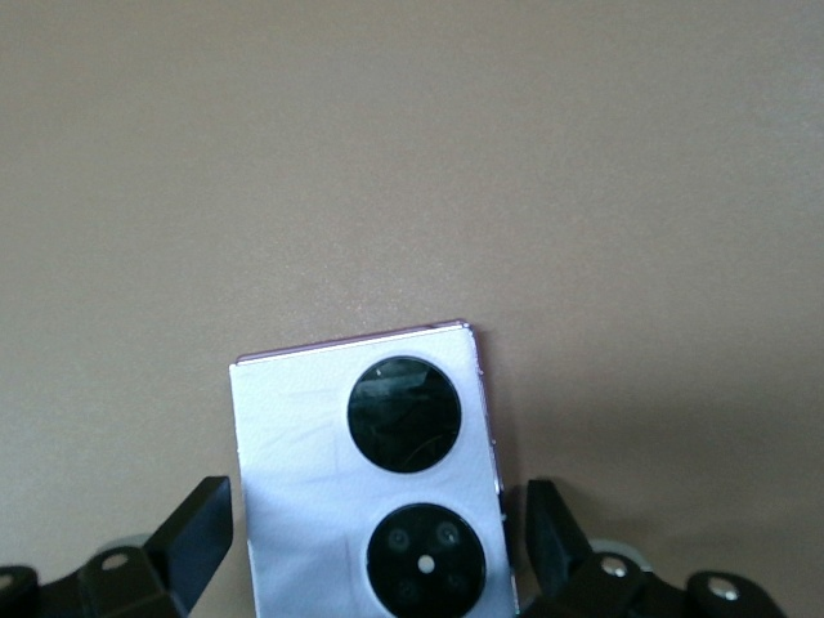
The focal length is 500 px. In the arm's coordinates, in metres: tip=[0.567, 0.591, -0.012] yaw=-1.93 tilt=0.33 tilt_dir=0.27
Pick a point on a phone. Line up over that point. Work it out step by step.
Phone: at (374, 478)
Where the gripper would land: (382, 492)
Error right in the picture ≈ 0.005 m
Error up in the picture ≈ 0.009 m
Picture right, in the arm's axes = (cos(yaw), sin(yaw)) = (cos(-1.93), sin(-1.93)) = (-0.352, -0.936)
Picture up, in the arm's axes = (-sin(yaw), cos(yaw)) = (0.936, -0.352)
Move = error right × picture right + error up × picture up = 0.005 × (-0.352, -0.936) + 0.009 × (0.936, -0.352) = (0.007, -0.008) m
Target = tip + move = (0.567, 0.591) + (0.007, -0.008) = (0.574, 0.583) m
Length of the move = √(0.007² + (-0.008)²) = 0.011 m
Lined up already (within 0.02 m)? 0.011 < 0.02, so yes
